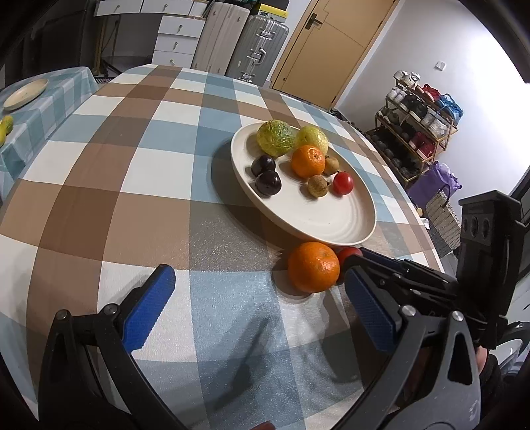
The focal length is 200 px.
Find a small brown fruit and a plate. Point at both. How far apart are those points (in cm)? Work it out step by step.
Small brown fruit: at (317, 185), depth ~ 24.1 cm
Plate: at (334, 220), depth ~ 24.3 cm
Gap in the image plane ~ 4.8 cm
Depth gap = 24.3 - 24.1 = 0.2 cm
Distance = sqrt(gap in the image plane**2 + depth gap**2) = sqrt(4.8**2 + 0.2**2) = 4.8 cm
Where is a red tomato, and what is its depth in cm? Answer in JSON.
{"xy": [343, 181], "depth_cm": 27.1}
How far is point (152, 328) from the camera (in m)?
0.106
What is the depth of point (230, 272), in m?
0.158
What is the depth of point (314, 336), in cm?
14.5
